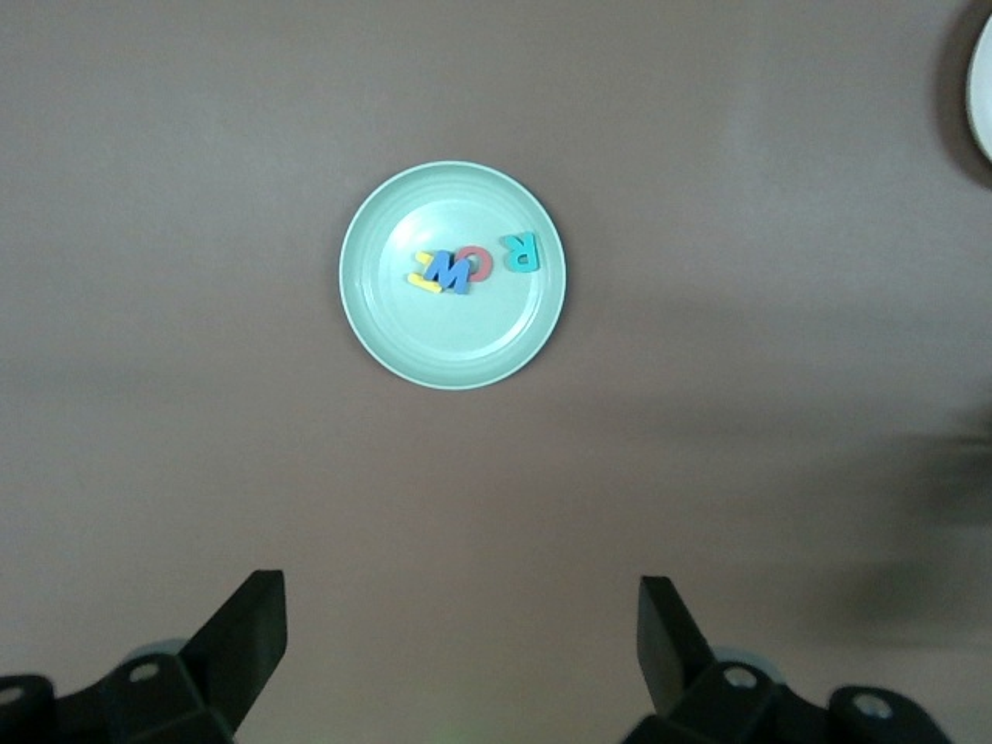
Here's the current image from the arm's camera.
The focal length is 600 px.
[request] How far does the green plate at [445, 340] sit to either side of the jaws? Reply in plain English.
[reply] For the fingers to line up with the green plate at [445, 340], the hand should shift 4.2 cm to the left.
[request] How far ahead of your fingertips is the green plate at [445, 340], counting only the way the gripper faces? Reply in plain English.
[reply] Depth-wise, along the approach, the green plate at [445, 340] lies in front of the fingers by 40.2 cm.
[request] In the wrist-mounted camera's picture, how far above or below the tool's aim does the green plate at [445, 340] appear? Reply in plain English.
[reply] In the eye-in-hand camera, the up/down gap between the gripper's aim and the green plate at [445, 340] is 6.3 cm up.
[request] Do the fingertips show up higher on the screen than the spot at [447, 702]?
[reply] Yes.
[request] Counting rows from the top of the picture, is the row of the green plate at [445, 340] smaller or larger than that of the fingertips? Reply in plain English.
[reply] The row number is smaller for the green plate at [445, 340].
